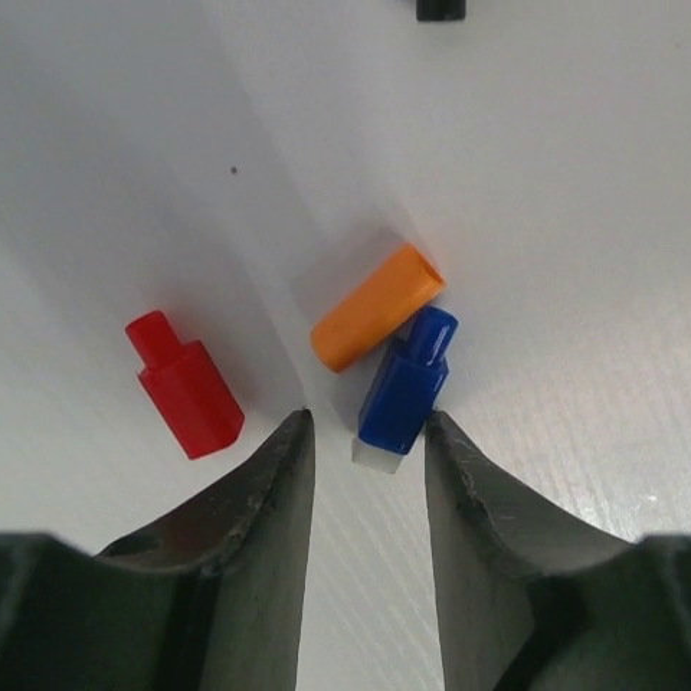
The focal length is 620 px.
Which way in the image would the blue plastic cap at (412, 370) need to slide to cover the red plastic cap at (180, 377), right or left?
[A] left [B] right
[A]
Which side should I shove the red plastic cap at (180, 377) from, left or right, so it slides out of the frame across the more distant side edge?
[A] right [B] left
[B]
